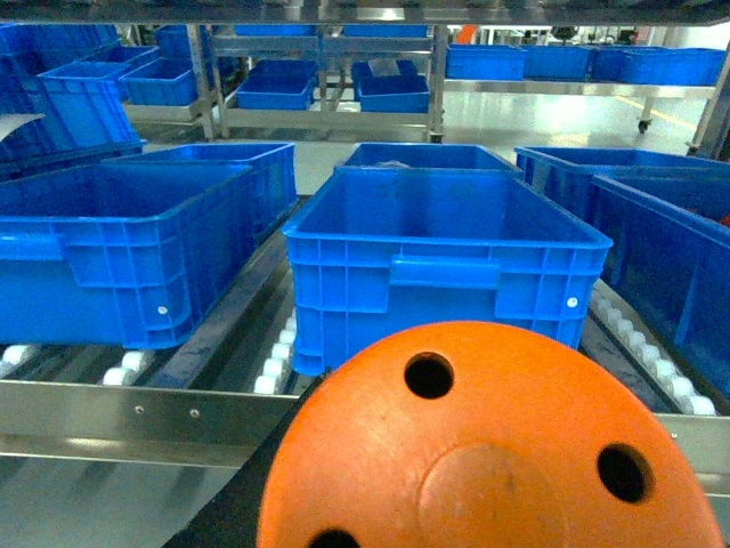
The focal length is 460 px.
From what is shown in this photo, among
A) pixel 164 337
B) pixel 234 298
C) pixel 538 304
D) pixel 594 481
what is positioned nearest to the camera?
pixel 594 481

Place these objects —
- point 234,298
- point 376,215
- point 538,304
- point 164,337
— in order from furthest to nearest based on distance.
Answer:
point 376,215, point 234,298, point 164,337, point 538,304

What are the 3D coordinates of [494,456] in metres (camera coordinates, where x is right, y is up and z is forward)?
(0.018, -0.026, 0.069)

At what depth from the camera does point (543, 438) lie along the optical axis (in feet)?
0.231

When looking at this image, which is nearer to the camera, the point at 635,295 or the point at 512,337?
the point at 512,337

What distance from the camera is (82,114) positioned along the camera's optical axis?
3.555 ft

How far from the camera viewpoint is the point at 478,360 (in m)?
0.080

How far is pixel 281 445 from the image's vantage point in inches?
2.99

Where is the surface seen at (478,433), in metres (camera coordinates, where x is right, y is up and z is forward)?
(0.016, -0.023, 0.071)

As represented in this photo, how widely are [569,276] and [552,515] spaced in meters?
0.407

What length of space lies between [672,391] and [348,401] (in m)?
0.568

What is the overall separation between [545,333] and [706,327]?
0.217 meters

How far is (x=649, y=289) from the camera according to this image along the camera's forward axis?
2.146 ft

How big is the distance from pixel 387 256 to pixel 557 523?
0.379 metres

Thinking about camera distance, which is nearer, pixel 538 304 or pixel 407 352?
pixel 407 352

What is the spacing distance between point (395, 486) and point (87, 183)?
976 millimetres

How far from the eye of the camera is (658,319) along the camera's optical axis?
629mm

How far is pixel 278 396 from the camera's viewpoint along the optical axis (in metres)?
0.446

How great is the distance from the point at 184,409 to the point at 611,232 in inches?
27.36

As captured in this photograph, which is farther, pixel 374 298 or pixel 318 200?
pixel 318 200

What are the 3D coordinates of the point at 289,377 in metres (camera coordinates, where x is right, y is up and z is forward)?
(-0.098, -0.108, 0.535)

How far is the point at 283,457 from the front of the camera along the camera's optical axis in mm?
73

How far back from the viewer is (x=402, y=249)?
1.408ft
